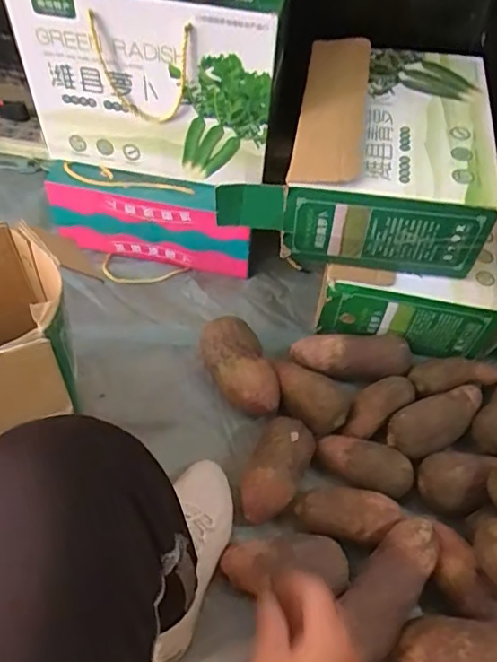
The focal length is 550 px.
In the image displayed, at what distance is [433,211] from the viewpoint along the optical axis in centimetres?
70.7

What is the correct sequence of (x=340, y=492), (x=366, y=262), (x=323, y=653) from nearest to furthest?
(x=323, y=653)
(x=340, y=492)
(x=366, y=262)

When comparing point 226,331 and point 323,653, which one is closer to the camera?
point 323,653

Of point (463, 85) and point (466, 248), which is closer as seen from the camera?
point (466, 248)

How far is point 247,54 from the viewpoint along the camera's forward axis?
0.719m

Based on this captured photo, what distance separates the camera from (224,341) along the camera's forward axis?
31.56 inches

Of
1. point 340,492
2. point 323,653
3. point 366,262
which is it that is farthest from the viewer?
point 366,262

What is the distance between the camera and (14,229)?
49.6 cm

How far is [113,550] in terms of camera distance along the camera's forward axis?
11.61 inches

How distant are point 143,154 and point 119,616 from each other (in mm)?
731

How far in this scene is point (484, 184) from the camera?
27.60 inches

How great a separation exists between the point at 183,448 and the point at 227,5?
57.9 cm

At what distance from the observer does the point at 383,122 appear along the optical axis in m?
0.800

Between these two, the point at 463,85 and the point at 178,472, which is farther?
the point at 463,85

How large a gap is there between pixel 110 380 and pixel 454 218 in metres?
0.532

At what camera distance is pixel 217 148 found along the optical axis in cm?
84.0

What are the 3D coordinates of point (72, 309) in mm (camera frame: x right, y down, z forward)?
(-301, -37, 930)

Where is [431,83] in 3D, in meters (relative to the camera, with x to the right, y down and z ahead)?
(0.279, -0.376, 0.851)

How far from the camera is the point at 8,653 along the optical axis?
278 millimetres

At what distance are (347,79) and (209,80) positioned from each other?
222 millimetres

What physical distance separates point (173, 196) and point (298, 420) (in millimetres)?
405

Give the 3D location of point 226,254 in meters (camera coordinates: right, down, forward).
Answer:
(-0.037, -0.127, 0.915)

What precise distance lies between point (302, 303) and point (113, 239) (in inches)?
13.84
